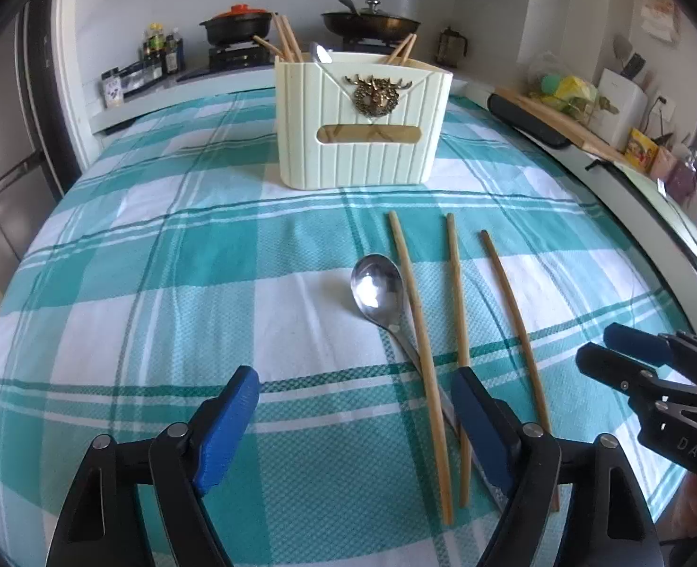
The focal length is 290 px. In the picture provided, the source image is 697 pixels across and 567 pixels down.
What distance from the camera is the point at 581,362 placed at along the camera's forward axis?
0.118m

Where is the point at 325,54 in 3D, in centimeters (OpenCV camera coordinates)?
(-2.7, -25.5, 25.1)

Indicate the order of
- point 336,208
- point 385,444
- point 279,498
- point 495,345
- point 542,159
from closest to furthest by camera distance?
point 279,498 < point 385,444 < point 495,345 < point 336,208 < point 542,159

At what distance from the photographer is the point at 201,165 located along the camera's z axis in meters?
0.303

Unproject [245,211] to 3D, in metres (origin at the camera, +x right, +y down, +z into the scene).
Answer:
(-0.091, -0.063, 0.241)

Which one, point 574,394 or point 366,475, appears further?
point 574,394

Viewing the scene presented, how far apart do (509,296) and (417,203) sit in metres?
0.123

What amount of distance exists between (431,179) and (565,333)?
21.0 centimetres

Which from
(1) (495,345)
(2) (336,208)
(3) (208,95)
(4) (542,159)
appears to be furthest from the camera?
(3) (208,95)

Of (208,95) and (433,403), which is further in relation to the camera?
(208,95)

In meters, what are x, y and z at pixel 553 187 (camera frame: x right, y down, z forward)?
(0.299, -0.143, 0.335)

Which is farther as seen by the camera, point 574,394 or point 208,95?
point 208,95

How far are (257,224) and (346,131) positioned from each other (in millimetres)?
110

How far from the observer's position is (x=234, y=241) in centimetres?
21.6

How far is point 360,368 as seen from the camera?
6.07 inches

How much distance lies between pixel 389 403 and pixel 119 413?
0.524ft

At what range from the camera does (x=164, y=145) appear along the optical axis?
357mm

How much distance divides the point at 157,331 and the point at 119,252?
0.112m

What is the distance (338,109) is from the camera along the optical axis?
0.692ft

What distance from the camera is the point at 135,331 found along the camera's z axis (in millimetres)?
157

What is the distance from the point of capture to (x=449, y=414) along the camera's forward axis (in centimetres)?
13.7

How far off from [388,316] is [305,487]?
10.8 centimetres

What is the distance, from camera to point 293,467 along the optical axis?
118mm
